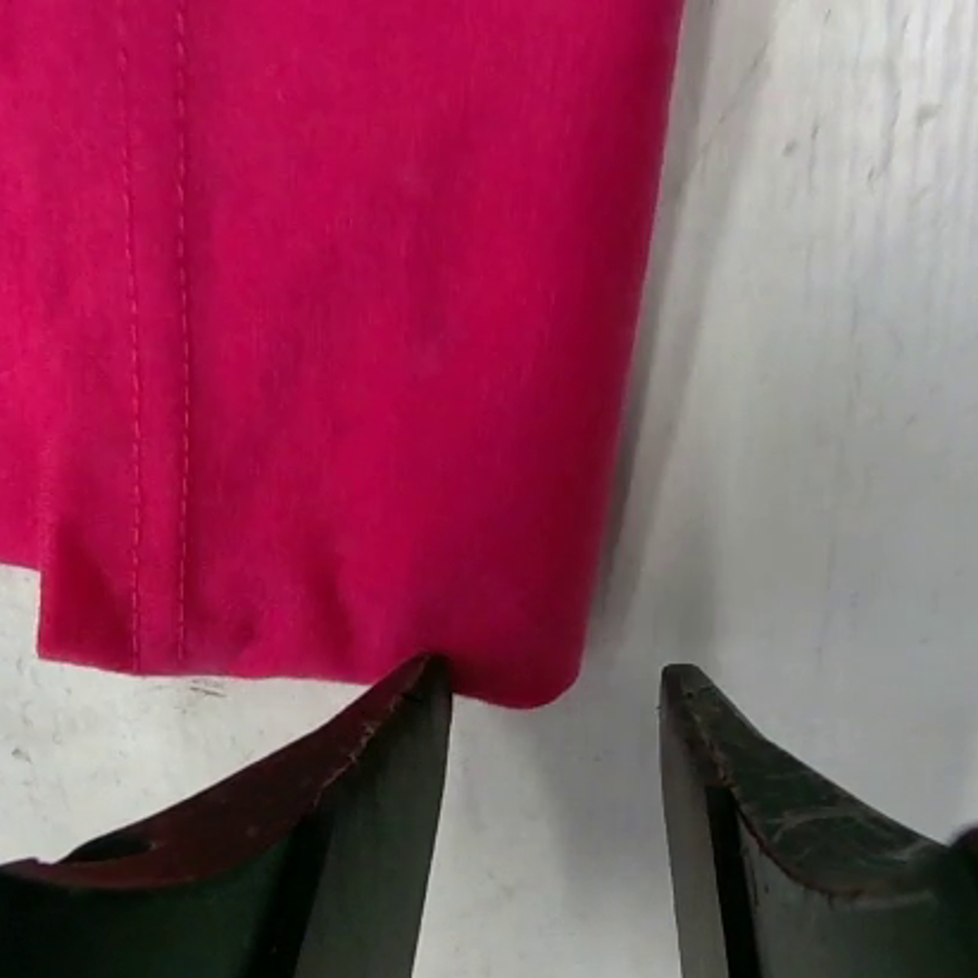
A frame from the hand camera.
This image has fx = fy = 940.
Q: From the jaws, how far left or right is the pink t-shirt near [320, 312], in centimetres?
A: left 3.1
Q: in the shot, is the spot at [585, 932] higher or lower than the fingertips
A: lower
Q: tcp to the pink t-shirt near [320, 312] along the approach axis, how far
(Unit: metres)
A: 0.028
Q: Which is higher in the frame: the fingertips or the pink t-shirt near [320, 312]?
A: the pink t-shirt near [320, 312]
